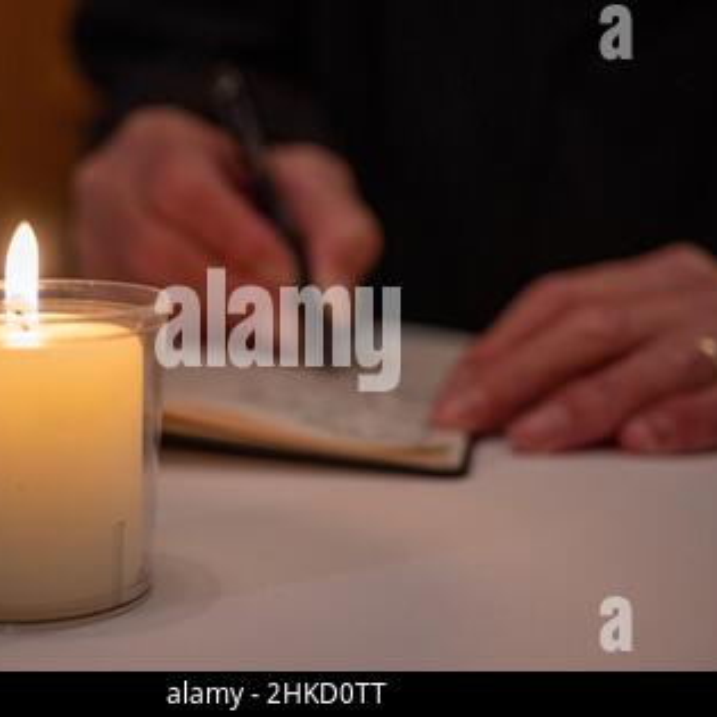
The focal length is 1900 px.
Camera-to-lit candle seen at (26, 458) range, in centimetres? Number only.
41.6
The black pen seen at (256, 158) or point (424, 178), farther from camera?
point (424, 178)
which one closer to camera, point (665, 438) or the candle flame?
candle flame
